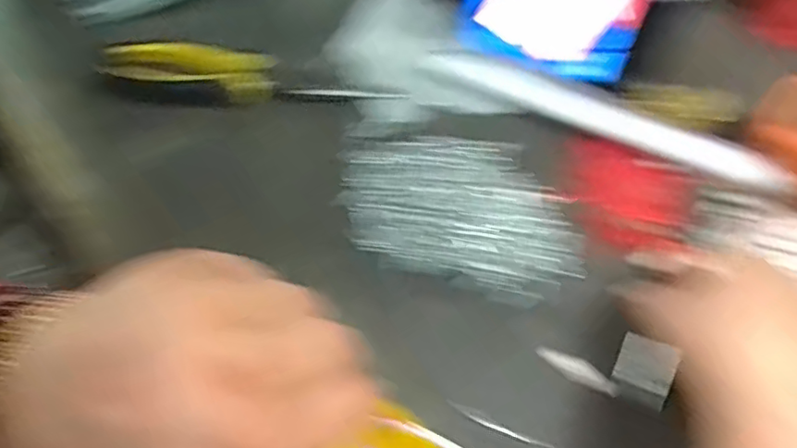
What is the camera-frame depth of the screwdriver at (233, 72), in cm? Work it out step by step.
Edge pixels: (110, 92), (407, 94)
Real size parallel to the image plane ~ 19.5 cm
Size in the image = sqrt((407 - 110)**2 + (94 - 92)**2) = 297 px
Focal length ~ 610 px
Depth = focal length * real size / size in the image = 610 * 19.5 / 297 = 40.1 cm
